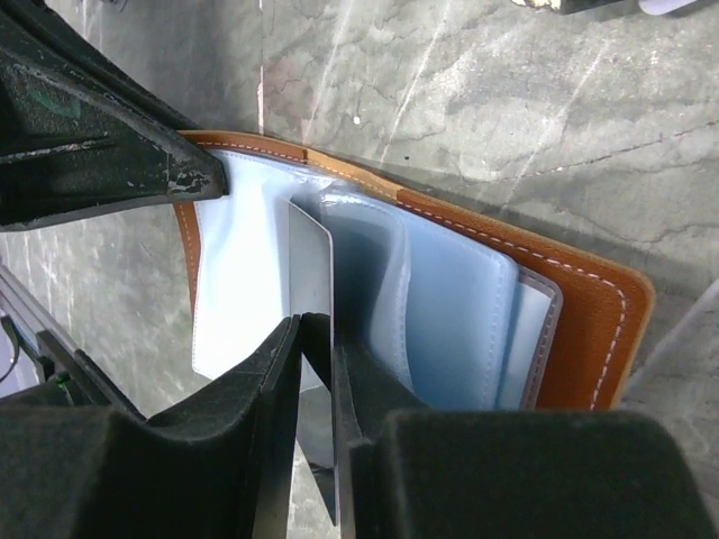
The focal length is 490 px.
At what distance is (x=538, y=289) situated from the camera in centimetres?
9.3

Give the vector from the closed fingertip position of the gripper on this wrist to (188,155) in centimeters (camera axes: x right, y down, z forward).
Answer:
(-4.4, -5.6, 0.9)

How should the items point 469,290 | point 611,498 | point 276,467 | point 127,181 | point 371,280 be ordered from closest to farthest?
point 611,498, point 276,467, point 469,290, point 371,280, point 127,181

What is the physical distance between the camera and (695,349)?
0.09 meters

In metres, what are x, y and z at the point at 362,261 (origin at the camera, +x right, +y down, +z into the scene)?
(0.000, -0.002, 0.126)

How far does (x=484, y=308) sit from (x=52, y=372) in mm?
455

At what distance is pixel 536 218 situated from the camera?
0.11 meters

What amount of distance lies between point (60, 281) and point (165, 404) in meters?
0.18

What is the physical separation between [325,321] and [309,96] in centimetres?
6.7

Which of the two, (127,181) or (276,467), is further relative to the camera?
(127,181)

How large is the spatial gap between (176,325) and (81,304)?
0.16 meters

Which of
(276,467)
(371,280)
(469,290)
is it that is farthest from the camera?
(371,280)

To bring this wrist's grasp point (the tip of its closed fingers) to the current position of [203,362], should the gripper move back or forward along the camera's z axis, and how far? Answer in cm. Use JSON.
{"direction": "forward", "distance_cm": 4.6}

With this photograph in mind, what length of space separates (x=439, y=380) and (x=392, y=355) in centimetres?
1.4

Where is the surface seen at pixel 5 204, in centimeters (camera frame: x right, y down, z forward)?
(-12.1, -2.2, 15.9)

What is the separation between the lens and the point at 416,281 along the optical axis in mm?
113

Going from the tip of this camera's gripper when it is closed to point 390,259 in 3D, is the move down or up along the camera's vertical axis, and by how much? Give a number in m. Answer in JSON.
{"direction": "up", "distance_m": 0.020}

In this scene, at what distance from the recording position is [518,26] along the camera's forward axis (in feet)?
0.33

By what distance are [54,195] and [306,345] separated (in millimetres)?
106

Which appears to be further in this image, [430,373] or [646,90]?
[430,373]

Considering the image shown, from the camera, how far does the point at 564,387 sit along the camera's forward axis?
0.10 metres

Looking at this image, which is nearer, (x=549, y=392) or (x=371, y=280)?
(x=549, y=392)

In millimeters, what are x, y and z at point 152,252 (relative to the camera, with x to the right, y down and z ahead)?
(-108, -9, 247)

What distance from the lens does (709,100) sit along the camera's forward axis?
8.2cm

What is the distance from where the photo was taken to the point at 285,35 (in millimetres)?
144

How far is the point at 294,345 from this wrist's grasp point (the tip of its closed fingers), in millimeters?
29

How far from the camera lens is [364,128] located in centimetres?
13.3
